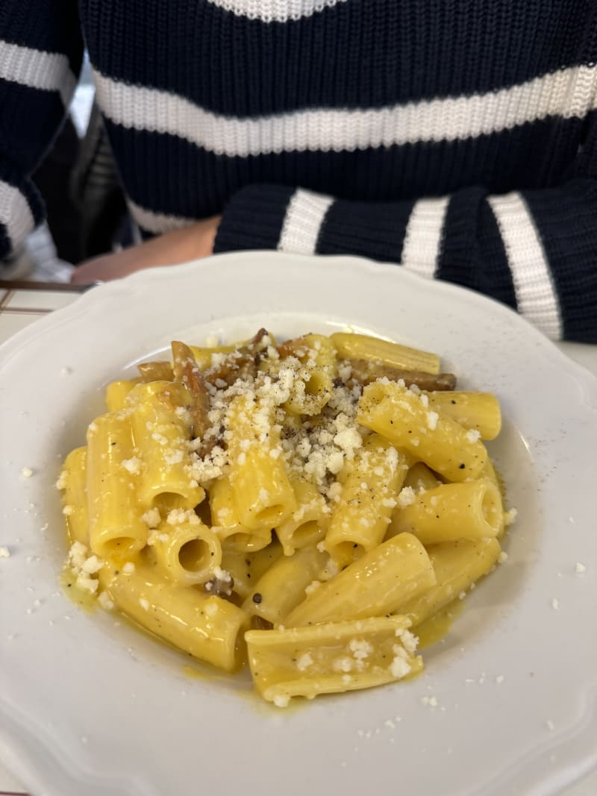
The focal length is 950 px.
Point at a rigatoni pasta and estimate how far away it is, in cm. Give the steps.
Pixel: (287, 505)
Opposite edges: (64, 511), (501, 501)
Apparent span = sqrt((501 - 64)^2 + (511 - 501)^2) = 437 px
Real span: about 14.1 cm
Distance = focal length * real span / apparent span = 950 * 14.1 / 437 = 30.7 cm
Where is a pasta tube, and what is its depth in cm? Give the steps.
Pixel: (330, 657)
Opposite edges: (251, 667), (415, 646)
Apparent span = sqrt((415 - 251)^2 + (667 - 646)^2) = 165 px
Real span: about 4.8 cm
Distance = focal length * real span / apparent span = 950 * 4.8 / 165 = 27.6 cm
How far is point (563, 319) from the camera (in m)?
0.367
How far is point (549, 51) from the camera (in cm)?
37.7
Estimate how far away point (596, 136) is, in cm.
37.5
